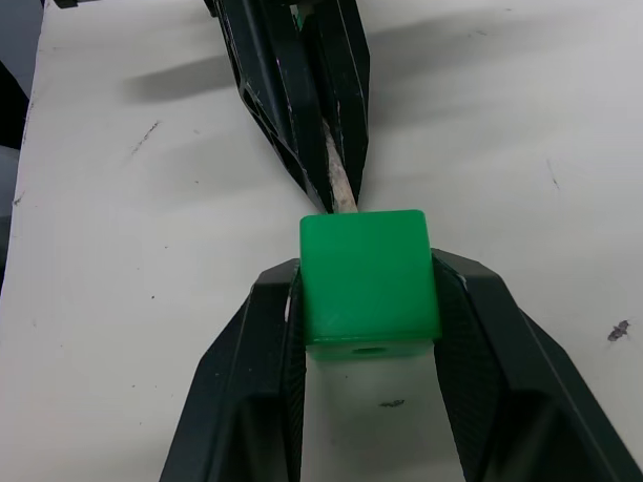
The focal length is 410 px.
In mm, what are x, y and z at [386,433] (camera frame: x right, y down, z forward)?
(14, 42, 90)

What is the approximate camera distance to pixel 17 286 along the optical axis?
11.5 cm

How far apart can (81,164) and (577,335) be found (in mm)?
153

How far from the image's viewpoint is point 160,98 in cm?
14.3

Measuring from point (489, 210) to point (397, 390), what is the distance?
0.06 m

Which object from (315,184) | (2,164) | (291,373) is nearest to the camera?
(291,373)

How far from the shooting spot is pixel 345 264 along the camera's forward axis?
3.27 inches

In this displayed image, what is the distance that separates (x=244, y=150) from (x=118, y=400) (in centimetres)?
7.8

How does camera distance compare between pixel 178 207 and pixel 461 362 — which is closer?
pixel 461 362

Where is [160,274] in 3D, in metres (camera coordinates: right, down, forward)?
(-0.045, 0.009, 0.114)

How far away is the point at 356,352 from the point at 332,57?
2.83 inches

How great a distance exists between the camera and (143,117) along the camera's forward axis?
0.14 meters

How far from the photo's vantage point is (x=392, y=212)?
8.7 cm

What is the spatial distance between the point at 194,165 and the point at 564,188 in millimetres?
111

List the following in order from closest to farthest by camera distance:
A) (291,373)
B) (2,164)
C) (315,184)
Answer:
(291,373) < (315,184) < (2,164)

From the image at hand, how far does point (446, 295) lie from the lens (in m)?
0.08

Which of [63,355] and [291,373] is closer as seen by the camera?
[291,373]

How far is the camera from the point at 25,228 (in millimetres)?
124

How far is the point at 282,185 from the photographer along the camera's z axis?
0.12 m

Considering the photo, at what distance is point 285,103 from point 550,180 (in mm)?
79

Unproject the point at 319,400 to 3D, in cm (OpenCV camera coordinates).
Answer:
(0.0, 3.7, 9.5)

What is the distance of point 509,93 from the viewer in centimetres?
13.2

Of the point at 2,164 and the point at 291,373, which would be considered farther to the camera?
the point at 2,164
